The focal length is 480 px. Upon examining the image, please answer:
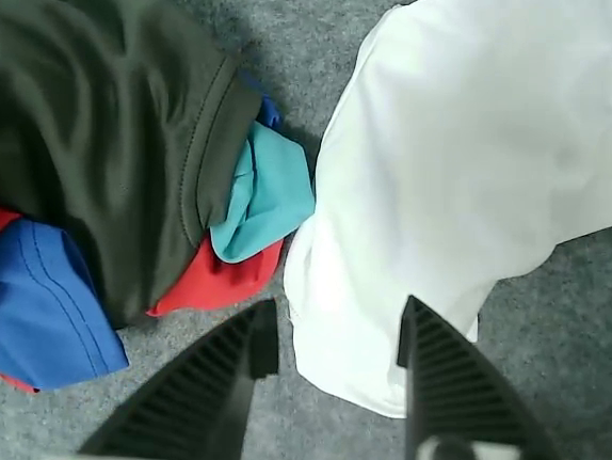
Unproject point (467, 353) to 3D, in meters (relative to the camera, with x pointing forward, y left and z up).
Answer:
(0.102, -0.034, -0.026)

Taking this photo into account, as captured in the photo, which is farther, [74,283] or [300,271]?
[300,271]

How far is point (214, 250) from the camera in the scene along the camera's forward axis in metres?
0.245

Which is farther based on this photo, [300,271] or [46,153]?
[300,271]

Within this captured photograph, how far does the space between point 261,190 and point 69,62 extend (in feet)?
0.322

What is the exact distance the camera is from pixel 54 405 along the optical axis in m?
0.293

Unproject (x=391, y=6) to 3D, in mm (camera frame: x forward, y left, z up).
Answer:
(255, -45, 117)

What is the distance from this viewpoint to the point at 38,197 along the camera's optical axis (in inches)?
7.60

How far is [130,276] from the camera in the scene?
0.733 ft

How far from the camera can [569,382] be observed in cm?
24.8

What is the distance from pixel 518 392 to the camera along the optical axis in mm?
253

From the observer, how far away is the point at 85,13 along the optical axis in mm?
220

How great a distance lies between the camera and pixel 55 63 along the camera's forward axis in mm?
198

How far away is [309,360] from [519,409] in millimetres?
165

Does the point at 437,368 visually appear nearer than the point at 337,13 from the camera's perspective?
Yes

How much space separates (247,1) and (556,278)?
22.0 centimetres

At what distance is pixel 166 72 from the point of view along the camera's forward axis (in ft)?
0.692

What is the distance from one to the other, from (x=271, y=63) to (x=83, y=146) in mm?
114

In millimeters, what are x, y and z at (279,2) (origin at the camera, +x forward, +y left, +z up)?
(262, 14, 123)

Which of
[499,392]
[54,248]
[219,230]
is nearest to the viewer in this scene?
[499,392]

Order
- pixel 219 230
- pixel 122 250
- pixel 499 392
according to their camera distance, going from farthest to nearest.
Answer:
pixel 219 230, pixel 122 250, pixel 499 392

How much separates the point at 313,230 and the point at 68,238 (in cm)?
10.6

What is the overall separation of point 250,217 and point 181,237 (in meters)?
0.035
